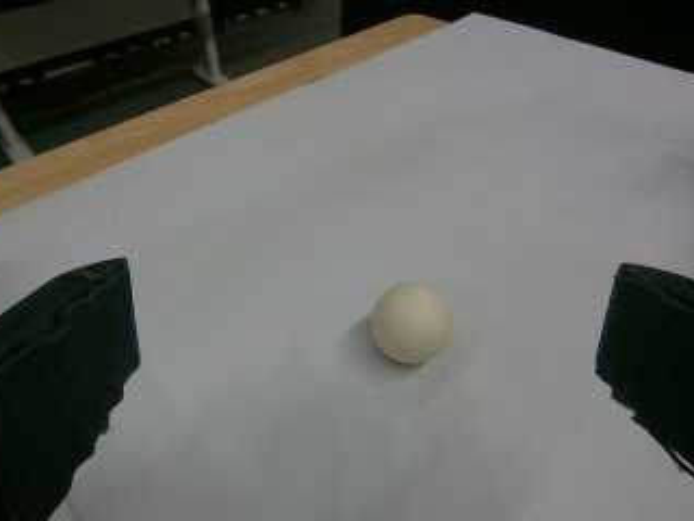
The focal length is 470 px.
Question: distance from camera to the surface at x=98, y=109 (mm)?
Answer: 1764 mm

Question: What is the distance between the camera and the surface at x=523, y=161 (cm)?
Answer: 37.8 cm

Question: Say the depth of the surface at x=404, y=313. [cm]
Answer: 22.4 cm

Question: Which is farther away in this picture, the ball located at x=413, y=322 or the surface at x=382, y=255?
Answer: The surface at x=382, y=255

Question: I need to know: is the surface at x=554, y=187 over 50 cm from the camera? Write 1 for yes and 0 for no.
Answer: 0

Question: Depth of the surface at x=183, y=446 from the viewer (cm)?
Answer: 21.0 cm

